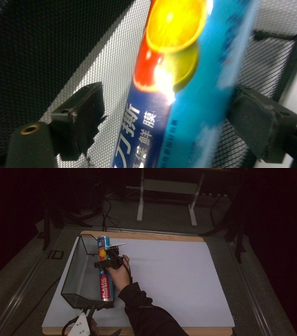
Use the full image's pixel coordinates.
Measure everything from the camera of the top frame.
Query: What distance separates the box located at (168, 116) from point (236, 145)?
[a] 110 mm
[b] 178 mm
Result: a
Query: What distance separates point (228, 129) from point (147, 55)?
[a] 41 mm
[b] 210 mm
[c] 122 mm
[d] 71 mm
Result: c
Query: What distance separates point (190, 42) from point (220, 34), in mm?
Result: 14 mm.
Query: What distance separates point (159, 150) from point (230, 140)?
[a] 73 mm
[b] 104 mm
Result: b
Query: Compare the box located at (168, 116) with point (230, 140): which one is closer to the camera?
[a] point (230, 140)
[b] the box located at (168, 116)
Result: b
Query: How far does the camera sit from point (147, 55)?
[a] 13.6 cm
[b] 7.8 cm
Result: b
